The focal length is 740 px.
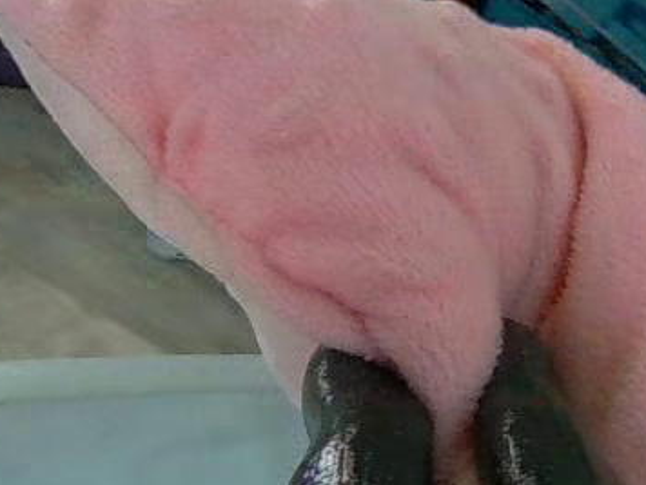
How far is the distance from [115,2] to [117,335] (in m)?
1.17

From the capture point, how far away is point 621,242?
96 millimetres

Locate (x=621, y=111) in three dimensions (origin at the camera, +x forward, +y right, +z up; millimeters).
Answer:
(113, 46, 20)

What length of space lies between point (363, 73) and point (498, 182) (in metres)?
0.02

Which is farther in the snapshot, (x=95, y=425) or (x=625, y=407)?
(x=95, y=425)

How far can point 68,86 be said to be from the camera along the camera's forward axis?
10.3cm

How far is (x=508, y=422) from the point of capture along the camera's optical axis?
0.07 metres

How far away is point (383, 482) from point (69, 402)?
22.9cm

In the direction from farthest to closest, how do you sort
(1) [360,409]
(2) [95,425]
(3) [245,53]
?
1. (2) [95,425]
2. (3) [245,53]
3. (1) [360,409]

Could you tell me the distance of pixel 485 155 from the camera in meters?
0.09

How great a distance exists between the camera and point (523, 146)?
10.1 centimetres

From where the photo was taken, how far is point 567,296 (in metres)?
0.10

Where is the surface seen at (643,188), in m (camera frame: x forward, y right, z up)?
(0.101, 0.045, 0.008)

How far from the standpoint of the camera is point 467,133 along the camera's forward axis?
0.09m

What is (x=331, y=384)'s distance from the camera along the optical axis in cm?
7.7

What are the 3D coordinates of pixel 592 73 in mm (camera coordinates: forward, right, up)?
(121, 44, 28)

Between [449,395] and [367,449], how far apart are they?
1.2 cm

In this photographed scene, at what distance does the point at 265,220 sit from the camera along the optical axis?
0.09 meters

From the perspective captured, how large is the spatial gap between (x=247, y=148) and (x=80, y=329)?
3.914 ft

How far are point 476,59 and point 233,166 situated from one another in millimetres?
42

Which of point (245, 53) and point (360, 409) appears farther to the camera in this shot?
point (245, 53)

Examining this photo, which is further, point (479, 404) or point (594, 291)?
point (594, 291)

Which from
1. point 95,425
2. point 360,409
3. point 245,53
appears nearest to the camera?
point 360,409
